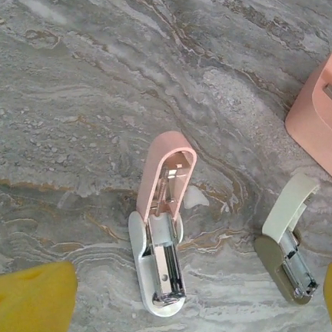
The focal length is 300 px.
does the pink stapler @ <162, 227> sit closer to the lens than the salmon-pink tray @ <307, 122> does Yes
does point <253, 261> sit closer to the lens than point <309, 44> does Yes
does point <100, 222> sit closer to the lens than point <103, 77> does Yes
